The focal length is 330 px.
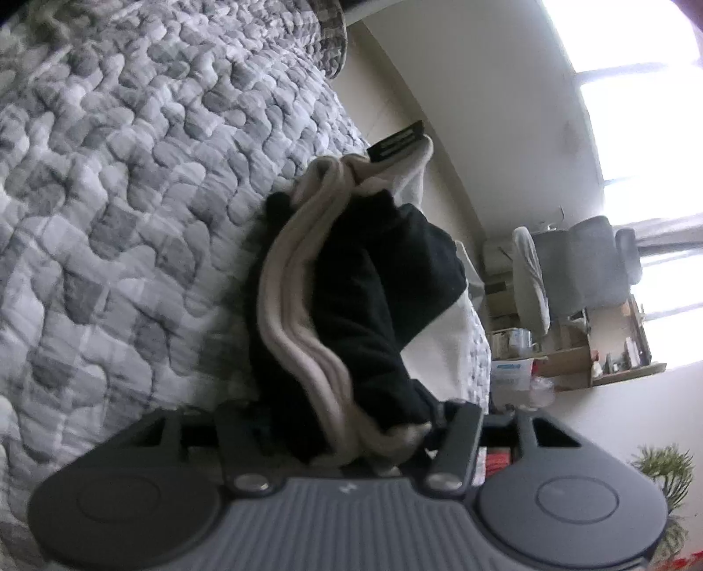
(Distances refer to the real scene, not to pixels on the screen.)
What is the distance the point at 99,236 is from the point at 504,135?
219.0cm

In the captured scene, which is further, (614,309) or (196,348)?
(614,309)

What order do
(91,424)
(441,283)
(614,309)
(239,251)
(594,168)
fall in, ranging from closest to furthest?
(91,424) → (239,251) → (441,283) → (594,168) → (614,309)

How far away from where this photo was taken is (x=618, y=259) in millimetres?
1343

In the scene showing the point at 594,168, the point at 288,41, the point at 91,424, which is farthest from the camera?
the point at 594,168

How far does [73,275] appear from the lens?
3.34 inches

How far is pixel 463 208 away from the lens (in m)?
2.15

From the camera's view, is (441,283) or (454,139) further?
(454,139)

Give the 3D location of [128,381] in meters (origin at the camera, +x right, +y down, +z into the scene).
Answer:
(-0.079, 0.027, 0.097)

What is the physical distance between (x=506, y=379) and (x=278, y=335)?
191.8 centimetres

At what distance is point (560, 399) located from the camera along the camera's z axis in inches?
70.77

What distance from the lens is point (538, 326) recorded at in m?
1.28

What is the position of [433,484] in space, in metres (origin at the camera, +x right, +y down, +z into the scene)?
(0.018, 0.036, 0.059)

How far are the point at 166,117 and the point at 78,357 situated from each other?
0.11 m

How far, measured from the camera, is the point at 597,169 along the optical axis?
1585 mm

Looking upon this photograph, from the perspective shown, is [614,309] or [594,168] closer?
[594,168]

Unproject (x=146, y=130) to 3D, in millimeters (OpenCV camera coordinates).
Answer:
(-90, -80, 111)

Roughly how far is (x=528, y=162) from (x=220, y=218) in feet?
7.34

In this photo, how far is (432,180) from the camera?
177.7cm

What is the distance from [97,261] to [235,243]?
6.8 cm

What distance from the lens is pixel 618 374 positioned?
1557 millimetres

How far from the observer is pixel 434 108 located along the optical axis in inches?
66.01

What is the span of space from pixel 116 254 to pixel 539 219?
2553 millimetres
